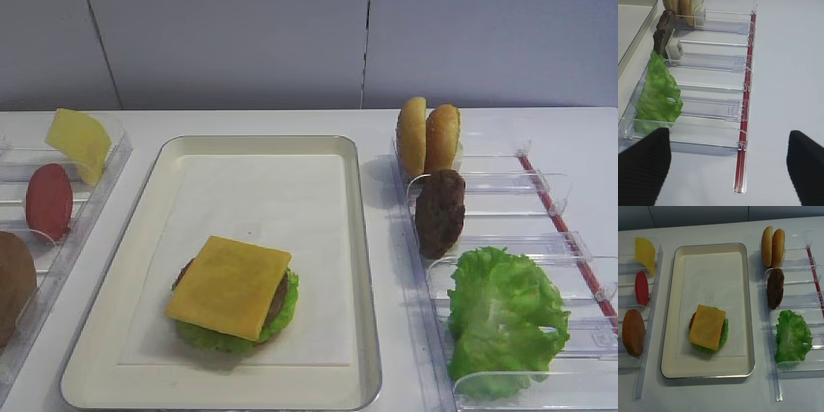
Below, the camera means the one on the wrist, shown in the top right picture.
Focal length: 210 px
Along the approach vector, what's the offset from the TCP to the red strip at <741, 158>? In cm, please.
13.4 centimeters
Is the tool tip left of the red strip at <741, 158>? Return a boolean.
true
